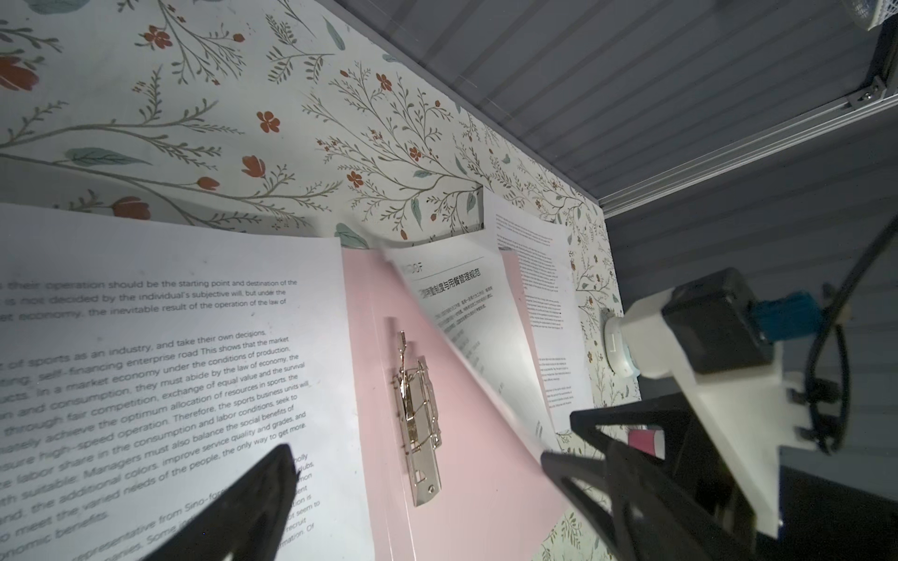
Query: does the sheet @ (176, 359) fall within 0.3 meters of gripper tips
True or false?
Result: True.
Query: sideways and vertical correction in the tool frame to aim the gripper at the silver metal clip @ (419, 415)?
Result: Move 23 millimeters to the left and 125 millimeters down.
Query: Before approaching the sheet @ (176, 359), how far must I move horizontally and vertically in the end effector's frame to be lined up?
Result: The alignment correction needed for the sheet @ (176, 359) in the tool frame is 150 millimeters to the left and 26 millimeters down.
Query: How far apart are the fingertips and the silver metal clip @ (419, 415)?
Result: 180 millimeters from the fingertips.
